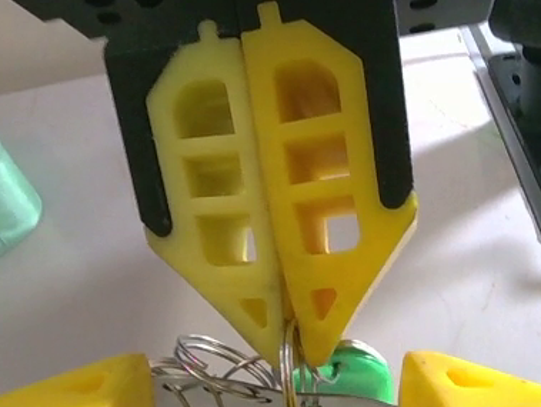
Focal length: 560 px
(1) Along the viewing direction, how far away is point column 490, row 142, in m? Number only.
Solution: 0.428
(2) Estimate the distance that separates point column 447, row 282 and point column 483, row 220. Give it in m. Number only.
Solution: 0.056
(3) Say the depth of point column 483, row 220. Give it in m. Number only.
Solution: 0.377
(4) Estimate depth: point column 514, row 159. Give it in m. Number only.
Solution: 0.409
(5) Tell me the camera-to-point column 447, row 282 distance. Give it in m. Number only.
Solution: 0.350
